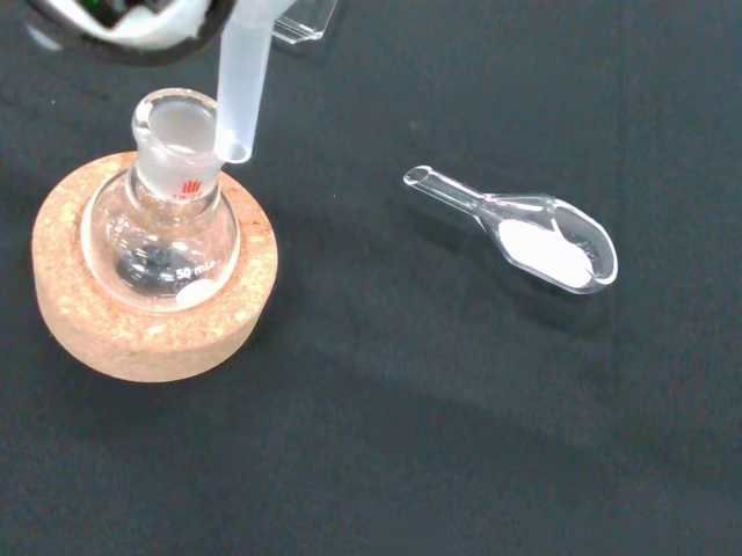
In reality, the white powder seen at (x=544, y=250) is 0.7 inches wide.
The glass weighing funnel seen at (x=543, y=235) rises 1.0 inches from the work surface.
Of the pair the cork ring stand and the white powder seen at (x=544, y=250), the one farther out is the white powder.
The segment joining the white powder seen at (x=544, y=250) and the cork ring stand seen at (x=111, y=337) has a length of 7.6 inches.
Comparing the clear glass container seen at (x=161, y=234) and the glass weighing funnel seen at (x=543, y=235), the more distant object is the glass weighing funnel.
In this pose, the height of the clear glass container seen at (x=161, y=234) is 3.7 inches.
